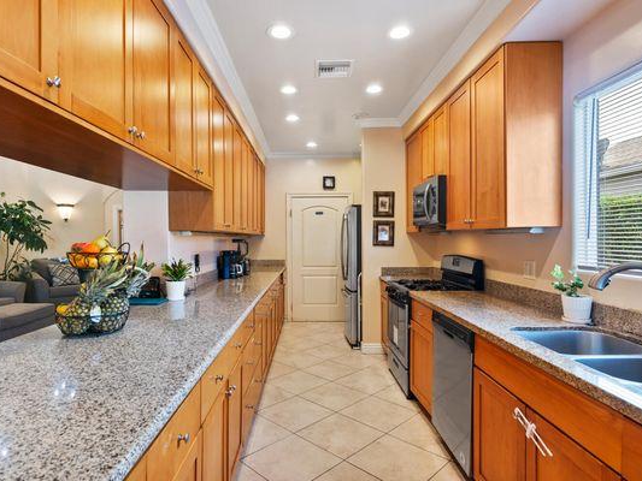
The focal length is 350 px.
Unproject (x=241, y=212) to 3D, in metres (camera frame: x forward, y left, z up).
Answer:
(3.62, 0.84, 0.30)

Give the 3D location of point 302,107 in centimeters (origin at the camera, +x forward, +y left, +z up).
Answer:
(369, 20, 142)

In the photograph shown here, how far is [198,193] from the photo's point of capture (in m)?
2.57

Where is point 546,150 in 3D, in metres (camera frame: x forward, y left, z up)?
(2.08, -1.31, 0.52)

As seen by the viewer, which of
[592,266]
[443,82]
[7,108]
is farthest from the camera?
[443,82]

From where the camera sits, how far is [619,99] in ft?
5.78

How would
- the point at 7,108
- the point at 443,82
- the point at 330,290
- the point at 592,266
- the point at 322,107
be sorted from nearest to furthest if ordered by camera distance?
the point at 7,108 → the point at 592,266 → the point at 443,82 → the point at 322,107 → the point at 330,290

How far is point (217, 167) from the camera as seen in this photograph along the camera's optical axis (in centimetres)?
268

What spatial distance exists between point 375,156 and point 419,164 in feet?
2.12

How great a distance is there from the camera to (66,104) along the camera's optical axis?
101 centimetres

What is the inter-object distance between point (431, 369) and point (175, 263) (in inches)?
77.0

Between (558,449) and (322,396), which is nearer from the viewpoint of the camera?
(558,449)

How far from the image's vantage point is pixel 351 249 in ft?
13.9

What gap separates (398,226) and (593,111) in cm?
233

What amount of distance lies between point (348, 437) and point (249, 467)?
69 centimetres

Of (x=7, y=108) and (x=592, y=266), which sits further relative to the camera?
(x=592, y=266)

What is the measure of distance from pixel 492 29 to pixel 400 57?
0.72 metres

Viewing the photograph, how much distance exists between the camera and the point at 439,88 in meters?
3.06

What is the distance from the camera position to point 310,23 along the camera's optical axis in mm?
2270

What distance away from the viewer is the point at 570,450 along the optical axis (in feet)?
3.81

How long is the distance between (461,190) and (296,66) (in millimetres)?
1648

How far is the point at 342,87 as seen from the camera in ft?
10.5

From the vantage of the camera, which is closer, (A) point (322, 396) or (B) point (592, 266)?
(B) point (592, 266)
